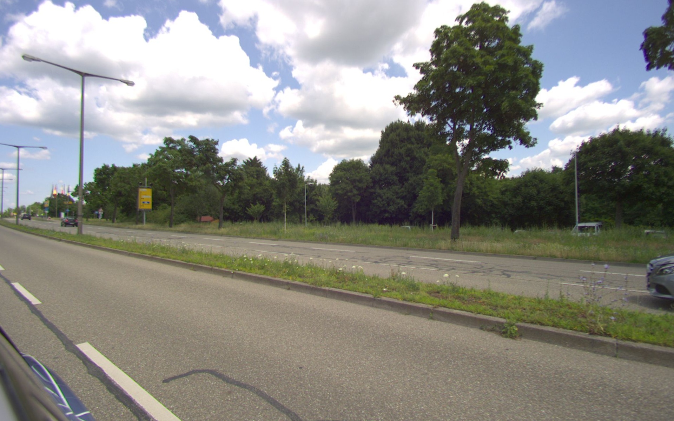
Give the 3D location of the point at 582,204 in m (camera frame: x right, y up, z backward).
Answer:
(26.61, 0.56, -37.20)

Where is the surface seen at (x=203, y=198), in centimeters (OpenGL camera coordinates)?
(-2072, 170, -5675)

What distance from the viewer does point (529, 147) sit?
18.5 m

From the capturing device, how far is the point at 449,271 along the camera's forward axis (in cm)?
1020

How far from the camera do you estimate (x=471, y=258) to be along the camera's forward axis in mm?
14848

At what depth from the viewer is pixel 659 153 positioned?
26.7 m

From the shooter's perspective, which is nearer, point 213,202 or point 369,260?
point 369,260

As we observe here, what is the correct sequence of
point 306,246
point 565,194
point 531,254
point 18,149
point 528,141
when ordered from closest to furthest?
point 531,254 < point 528,141 < point 306,246 < point 565,194 < point 18,149

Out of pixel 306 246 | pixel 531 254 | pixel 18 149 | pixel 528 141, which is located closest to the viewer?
pixel 531 254

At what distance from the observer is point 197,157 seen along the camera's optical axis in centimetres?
3236

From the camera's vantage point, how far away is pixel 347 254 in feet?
52.8

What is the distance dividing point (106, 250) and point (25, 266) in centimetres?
356

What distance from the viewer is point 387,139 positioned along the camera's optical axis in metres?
49.3

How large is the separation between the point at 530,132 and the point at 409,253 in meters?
8.54

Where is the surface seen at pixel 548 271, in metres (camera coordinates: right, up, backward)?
(6.43, -1.80, -10.42)

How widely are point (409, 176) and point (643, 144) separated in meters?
22.9

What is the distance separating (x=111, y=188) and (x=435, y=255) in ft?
192

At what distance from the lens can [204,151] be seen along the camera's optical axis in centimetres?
3492

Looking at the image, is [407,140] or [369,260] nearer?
[369,260]

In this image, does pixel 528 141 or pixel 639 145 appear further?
pixel 639 145

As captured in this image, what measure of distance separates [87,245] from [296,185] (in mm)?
15027

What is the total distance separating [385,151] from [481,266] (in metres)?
36.8

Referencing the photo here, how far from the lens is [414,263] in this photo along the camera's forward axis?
1242cm
